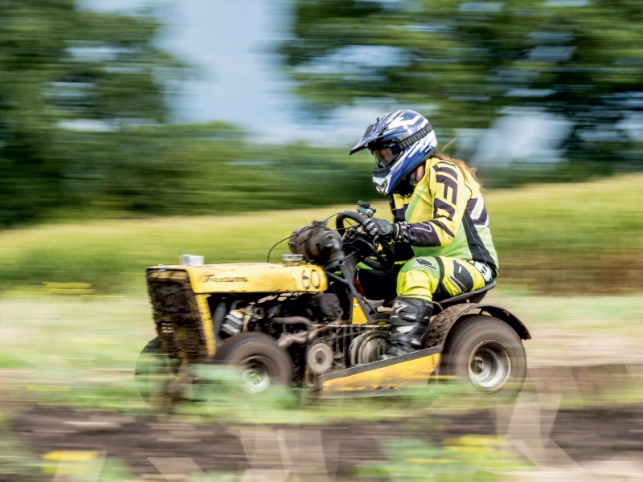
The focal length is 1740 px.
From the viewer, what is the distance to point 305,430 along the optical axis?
885 centimetres

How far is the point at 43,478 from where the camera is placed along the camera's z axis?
23.8ft

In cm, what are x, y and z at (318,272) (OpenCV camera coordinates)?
(-2, 21, 1163)

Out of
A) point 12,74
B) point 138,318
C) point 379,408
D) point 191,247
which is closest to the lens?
point 379,408

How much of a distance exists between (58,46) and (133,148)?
7.95 ft

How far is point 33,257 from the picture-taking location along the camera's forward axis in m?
26.9

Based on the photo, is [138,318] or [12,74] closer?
[138,318]

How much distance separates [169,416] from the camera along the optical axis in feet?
31.4

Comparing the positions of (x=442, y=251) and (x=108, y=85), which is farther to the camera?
(x=108, y=85)

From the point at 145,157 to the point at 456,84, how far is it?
239 inches

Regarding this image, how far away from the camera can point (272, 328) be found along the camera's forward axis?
37.6 feet

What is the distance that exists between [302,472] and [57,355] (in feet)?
18.9

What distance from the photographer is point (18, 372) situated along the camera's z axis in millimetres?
11852

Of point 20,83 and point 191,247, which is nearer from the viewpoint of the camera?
point 191,247

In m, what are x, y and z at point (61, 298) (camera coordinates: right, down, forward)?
(-3.35, 0.74, 22.39)

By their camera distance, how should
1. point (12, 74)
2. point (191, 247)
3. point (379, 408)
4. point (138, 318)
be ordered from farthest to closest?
point (12, 74) → point (191, 247) → point (138, 318) → point (379, 408)

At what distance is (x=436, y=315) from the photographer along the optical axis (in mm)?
11797

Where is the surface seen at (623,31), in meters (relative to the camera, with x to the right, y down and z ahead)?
(5.40, -3.75, 31.11)

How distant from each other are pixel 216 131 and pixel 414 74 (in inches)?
173

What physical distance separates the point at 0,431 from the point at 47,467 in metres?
1.18

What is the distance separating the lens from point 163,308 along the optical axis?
11234 millimetres

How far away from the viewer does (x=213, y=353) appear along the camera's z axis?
10.7 m

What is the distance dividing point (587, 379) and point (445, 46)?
19.7 m
